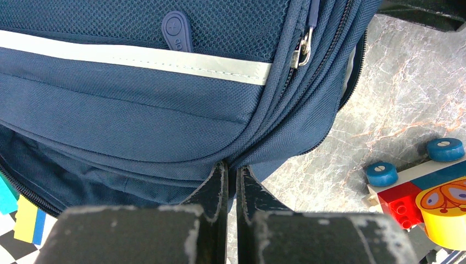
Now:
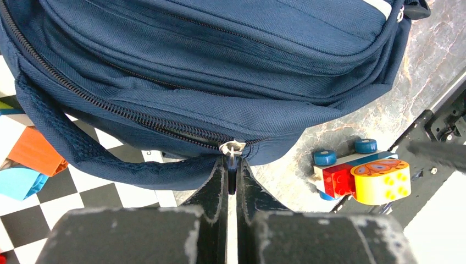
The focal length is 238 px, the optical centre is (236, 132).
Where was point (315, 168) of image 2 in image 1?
[369, 187]
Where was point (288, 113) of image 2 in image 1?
hidden
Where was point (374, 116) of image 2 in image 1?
[458, 103]
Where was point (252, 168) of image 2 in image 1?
[289, 195]
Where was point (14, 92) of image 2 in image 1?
hidden
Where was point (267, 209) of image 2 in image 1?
on the gripper
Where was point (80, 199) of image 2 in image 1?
hidden
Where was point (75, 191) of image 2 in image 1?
hidden
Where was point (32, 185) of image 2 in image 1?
hidden
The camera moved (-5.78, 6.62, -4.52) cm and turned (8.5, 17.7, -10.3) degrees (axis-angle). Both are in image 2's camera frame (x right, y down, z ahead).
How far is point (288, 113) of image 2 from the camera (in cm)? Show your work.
Same point in image 1: hidden, so can't triangulate
Estimated depth ≈ 13.4 cm
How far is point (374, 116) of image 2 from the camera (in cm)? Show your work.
Same point in image 1: (458, 103)
Lens distortion: small
Without the rotation = (458, 103) rotated by (-8.5, -17.7, 10.3) degrees = (348, 167)
Shift in y = 167 − 116 = 51 px
Pixels from centre = 167 − 132 = 35 px
Depth = (focal length × move down − pixels from centre × move ahead) ÷ shift = (238 × 6.62 − 35 × (-4.52)) ÷ 51 = (1575.56 − (-158.2)) ÷ 51 = 1733.76 ÷ 51 = 34.0 cm
